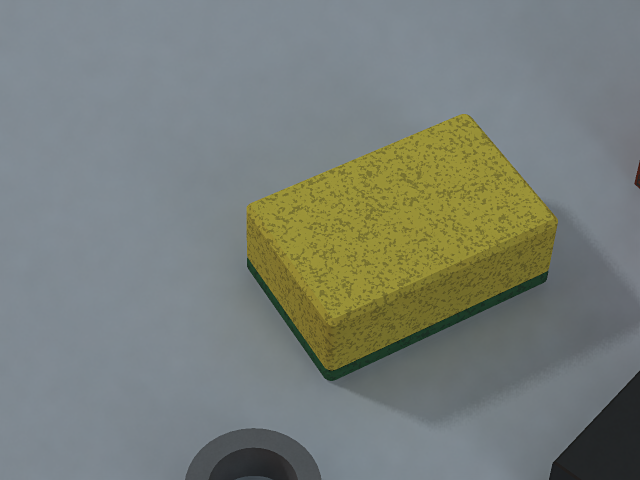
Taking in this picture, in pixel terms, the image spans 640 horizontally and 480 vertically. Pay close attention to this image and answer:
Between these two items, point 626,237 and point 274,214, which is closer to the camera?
point 274,214

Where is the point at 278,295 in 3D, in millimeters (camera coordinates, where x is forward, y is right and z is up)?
(711, -16, -21)

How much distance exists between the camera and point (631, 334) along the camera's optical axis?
0.72 meters

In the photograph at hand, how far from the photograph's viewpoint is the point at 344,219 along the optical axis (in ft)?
2.30

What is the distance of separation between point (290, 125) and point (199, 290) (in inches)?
3.75

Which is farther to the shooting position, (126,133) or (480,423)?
(126,133)

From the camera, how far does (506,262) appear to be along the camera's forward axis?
2.312ft

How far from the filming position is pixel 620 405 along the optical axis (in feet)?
2.17

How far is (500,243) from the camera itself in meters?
0.70

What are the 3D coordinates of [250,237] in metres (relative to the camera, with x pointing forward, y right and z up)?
(0.714, -0.027, 0.001)

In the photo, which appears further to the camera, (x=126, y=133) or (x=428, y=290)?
(x=126, y=133)

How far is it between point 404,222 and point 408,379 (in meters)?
0.06

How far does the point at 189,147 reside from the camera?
2.540 feet

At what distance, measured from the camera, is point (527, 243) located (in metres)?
0.70

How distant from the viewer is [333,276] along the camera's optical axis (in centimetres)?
68.4

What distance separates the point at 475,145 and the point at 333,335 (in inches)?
4.11

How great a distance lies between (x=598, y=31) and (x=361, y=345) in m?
0.22
